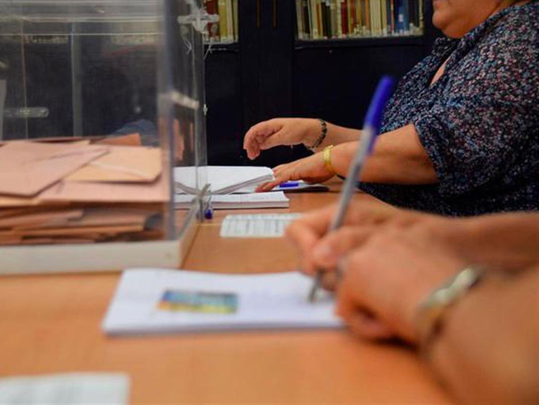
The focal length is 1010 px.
What depth would a depth sensor at the camera report for the blue pen at <359, 159>?
Answer: About 61.5 cm
how long is the blue pen at <359, 159>
Answer: About 14.3 cm
